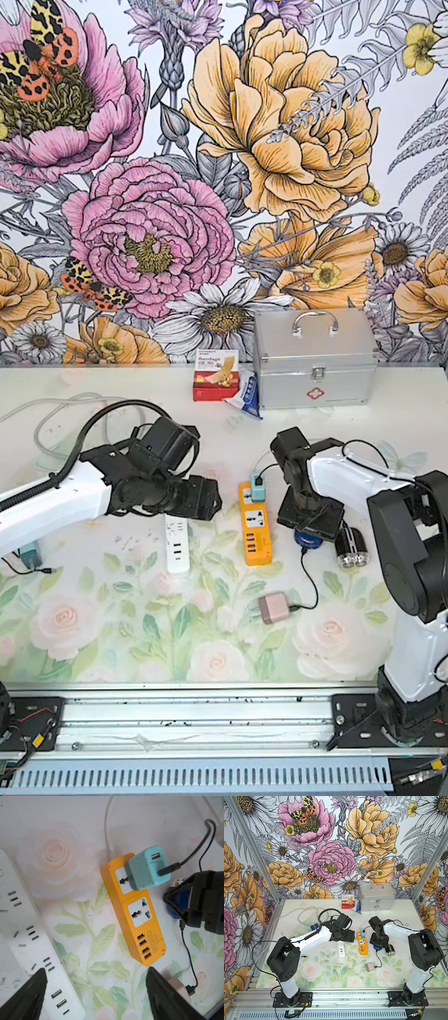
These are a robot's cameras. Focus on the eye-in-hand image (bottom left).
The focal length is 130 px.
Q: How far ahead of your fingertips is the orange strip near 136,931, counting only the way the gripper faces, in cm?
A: 8.6 cm in the pointing direction.
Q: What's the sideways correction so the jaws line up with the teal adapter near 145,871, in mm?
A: It comes to 55 mm to the right.
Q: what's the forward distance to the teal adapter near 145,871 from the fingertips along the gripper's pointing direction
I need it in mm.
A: 83 mm forward.
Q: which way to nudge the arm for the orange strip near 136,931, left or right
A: That's right.
